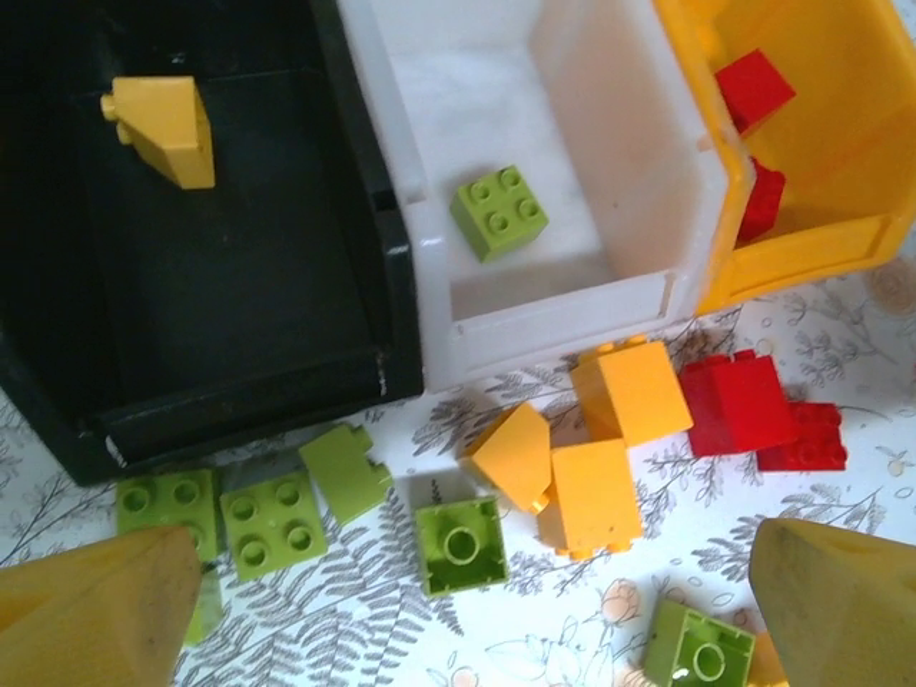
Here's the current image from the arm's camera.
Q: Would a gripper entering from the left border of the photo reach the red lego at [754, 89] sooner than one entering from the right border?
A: no
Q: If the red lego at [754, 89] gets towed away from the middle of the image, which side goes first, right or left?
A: right
